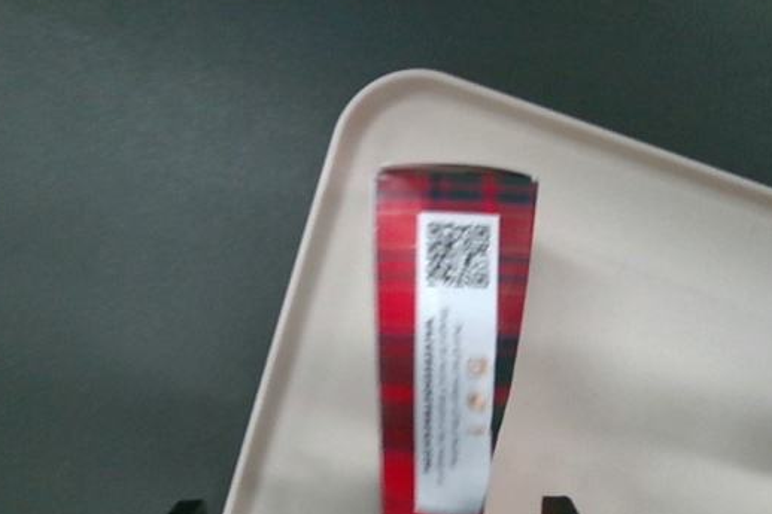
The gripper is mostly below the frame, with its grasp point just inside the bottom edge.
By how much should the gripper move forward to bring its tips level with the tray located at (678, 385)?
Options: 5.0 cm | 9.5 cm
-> 9.5 cm
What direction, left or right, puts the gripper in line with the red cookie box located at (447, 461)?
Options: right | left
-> right
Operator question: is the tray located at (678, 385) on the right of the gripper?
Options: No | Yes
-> Yes
